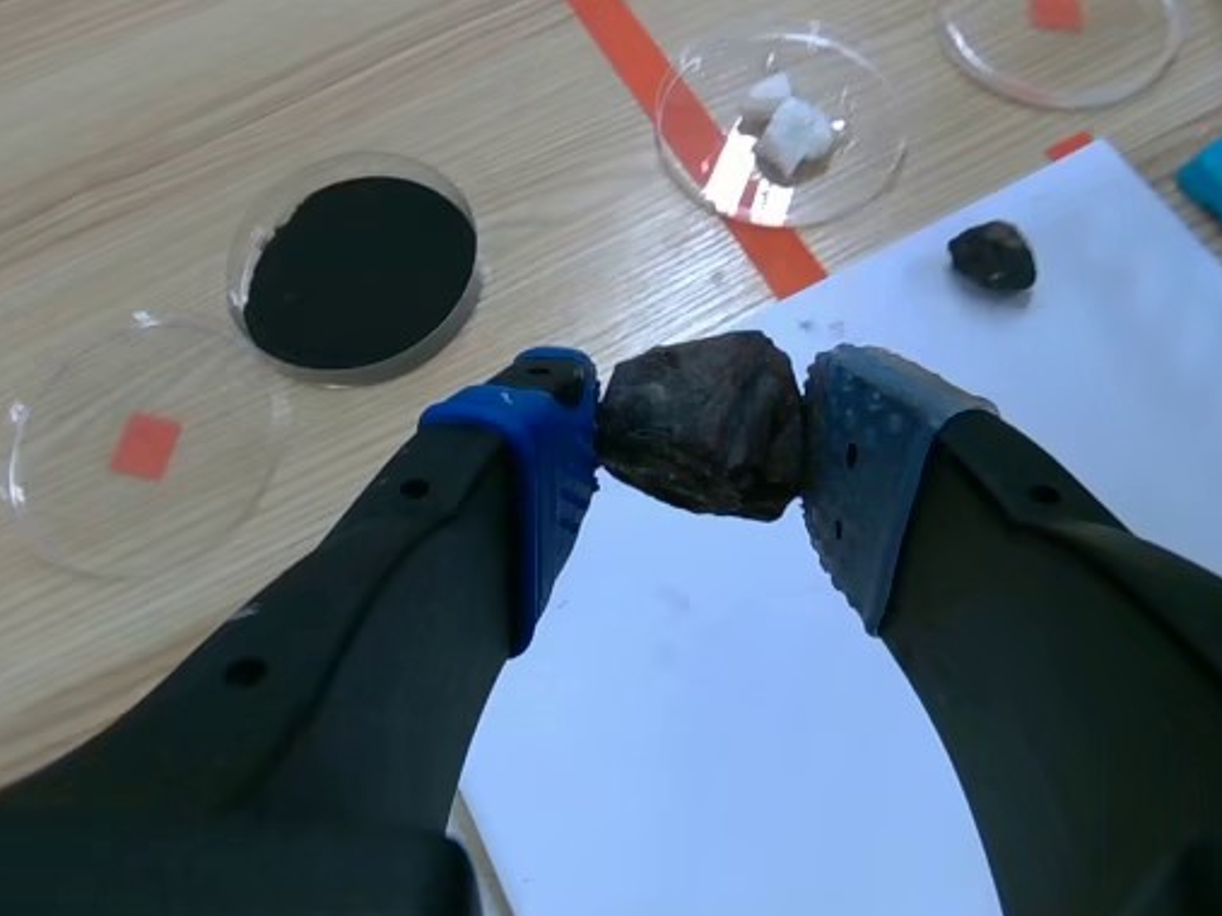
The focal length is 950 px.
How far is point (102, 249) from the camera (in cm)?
34.5
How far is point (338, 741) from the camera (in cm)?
7.7
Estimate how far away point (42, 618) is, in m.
0.29
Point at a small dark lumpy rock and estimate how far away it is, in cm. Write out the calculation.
Location: (707, 423)
Endpoints: (598, 426), (803, 426)
Size in the image = 803 - 598 = 205 px
Real size ≈ 3.0 cm
Distance = focal length × real size / size in the image = 950 × 3.0 / 205 = 13.9 cm
